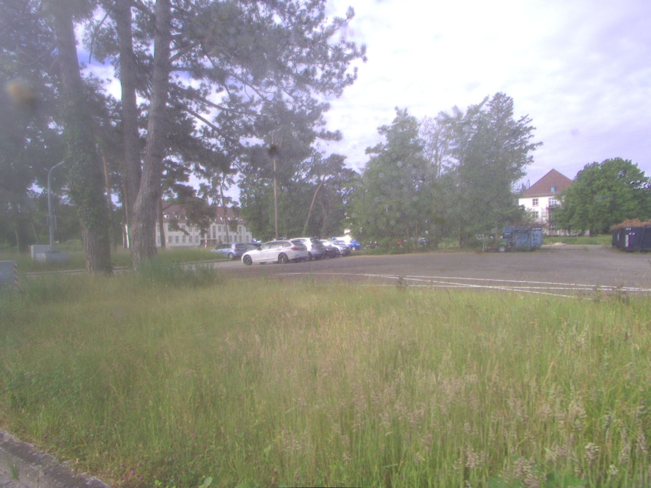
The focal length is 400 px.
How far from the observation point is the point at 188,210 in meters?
38.0

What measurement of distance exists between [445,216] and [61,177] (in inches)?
1333

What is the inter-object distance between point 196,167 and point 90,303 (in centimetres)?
3624

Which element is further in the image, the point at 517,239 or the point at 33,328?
the point at 517,239

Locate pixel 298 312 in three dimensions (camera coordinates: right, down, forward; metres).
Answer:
(-0.42, 1.02, 6.12)

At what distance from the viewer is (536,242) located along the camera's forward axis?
27888mm

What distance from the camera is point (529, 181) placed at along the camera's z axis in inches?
1116

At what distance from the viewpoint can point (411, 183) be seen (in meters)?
30.0

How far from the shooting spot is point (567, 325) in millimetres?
4254

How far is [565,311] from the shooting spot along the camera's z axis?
17.0 ft

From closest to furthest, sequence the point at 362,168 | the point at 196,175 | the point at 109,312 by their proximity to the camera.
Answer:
the point at 109,312 → the point at 362,168 → the point at 196,175

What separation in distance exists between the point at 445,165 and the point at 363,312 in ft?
90.4

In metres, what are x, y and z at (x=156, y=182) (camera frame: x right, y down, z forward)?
(-5.30, -1.85, 12.44)

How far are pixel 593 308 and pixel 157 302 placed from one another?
279 inches

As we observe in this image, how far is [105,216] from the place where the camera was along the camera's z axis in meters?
12.1

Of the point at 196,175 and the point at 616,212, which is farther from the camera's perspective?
the point at 616,212

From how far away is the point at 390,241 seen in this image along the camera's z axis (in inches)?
1198

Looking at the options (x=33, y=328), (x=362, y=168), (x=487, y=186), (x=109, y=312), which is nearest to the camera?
(x=33, y=328)

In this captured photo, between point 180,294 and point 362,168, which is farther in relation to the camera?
point 362,168

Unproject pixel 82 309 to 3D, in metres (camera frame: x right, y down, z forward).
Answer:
(-4.43, 1.15, 7.20)

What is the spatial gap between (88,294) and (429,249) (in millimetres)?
24848

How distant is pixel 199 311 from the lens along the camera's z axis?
21.0 ft

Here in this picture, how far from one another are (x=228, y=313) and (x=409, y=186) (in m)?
25.7
